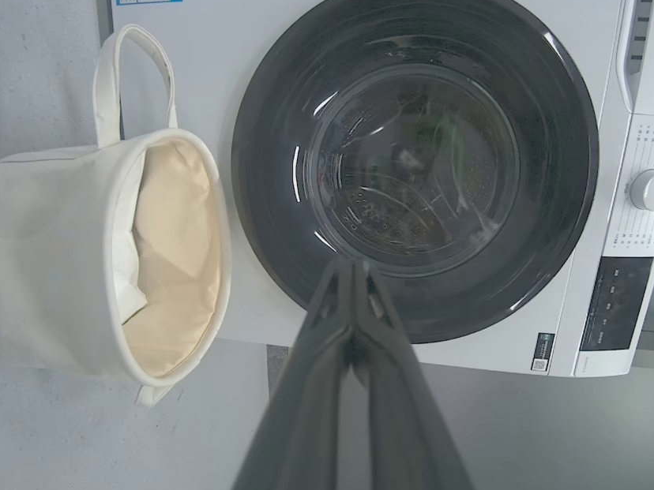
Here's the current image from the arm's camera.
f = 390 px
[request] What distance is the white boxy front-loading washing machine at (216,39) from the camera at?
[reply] Estimated at 542 mm.
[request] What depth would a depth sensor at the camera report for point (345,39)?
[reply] 503 mm from the camera.
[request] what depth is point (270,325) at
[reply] Looks like 658 mm.
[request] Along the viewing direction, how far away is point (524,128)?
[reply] 480 mm or so.
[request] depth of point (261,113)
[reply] That's 528 mm.
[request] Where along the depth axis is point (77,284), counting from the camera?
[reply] Depth: 395 mm.
